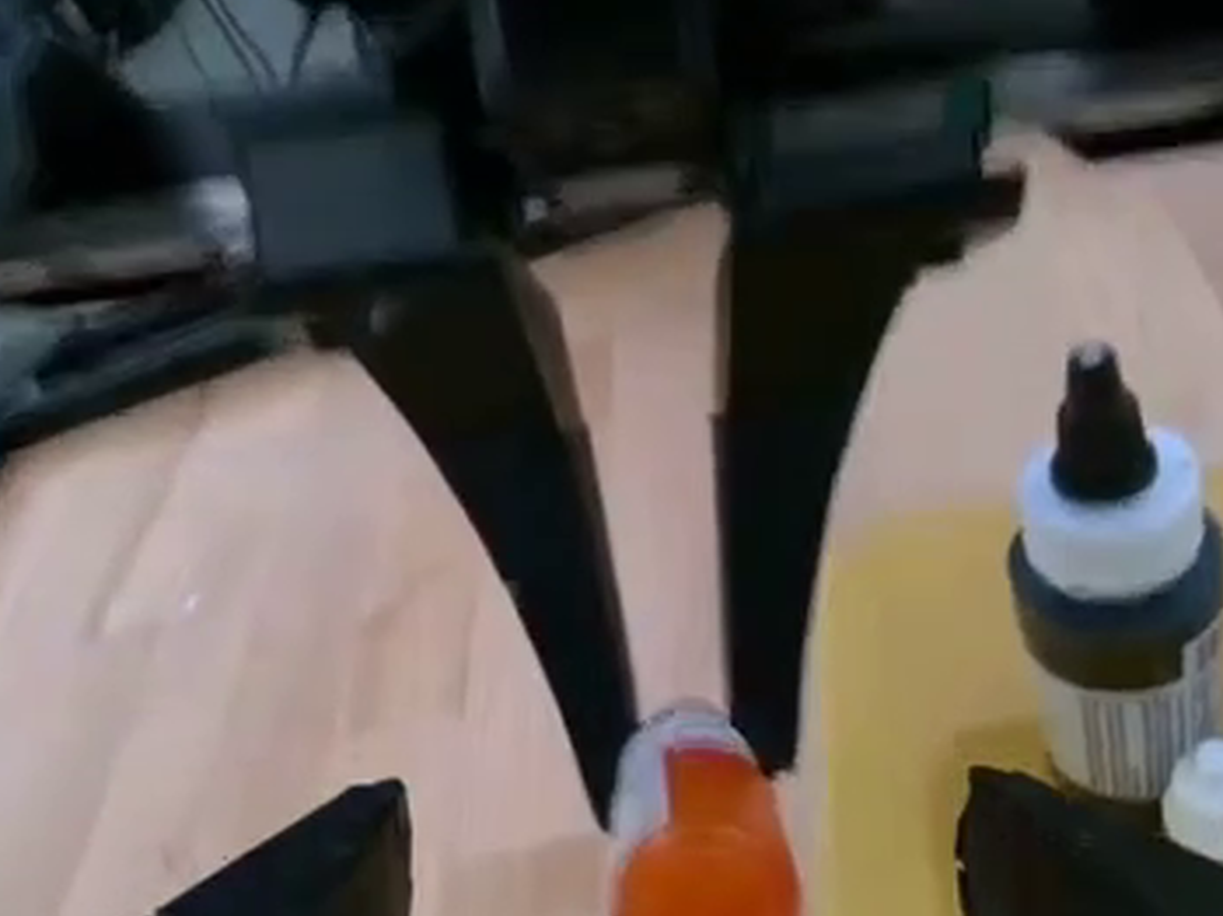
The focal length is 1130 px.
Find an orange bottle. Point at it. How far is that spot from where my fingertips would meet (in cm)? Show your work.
Where the fingertips would meet: pixel (676, 803), depth ≈ 11.0 cm
Orange bottle: pixel (707, 893), depth ≈ 11.7 cm
Ahead = object depth - fingertip depth = 11.7 - 11.0 = 0.7 cm
Right of the fingertips ≈ 0.4 cm
Down from the fingertips ≈ 1.1 cm
Straight-line distance = √(ahead² + right² + down²) = √(0.7² + 0.4² + 1.1²) = 1.4 cm
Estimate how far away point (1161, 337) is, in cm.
32.0
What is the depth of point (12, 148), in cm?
12.0
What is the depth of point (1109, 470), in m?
0.166
